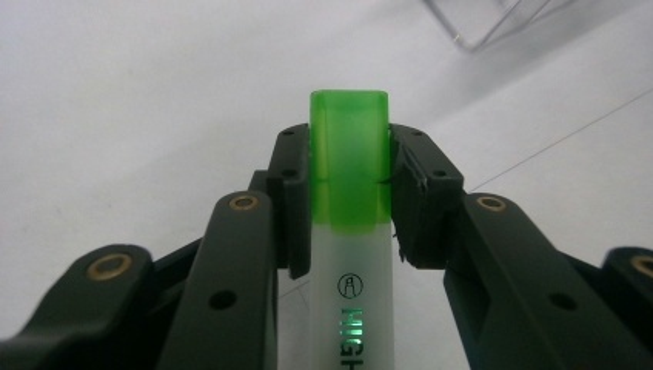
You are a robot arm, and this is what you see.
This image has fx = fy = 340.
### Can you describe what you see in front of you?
My dark gripper fingers are on either side of a highlighter with a bright green cap and a pale, translucent body. Behind it is a light, whitish surface with a thin dark line running across it. Part of a thin metal wire frame is visible near the top right.

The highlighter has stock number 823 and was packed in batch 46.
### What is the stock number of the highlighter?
823

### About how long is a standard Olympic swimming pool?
About 50 metres.

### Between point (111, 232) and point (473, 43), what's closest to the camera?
Point (111, 232).

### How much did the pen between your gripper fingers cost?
I can't tell from the photo.

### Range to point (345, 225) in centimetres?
9.8 cm.

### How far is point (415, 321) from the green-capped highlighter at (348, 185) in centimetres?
7.3 cm.

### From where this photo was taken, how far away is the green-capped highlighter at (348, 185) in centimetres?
9.9 cm.

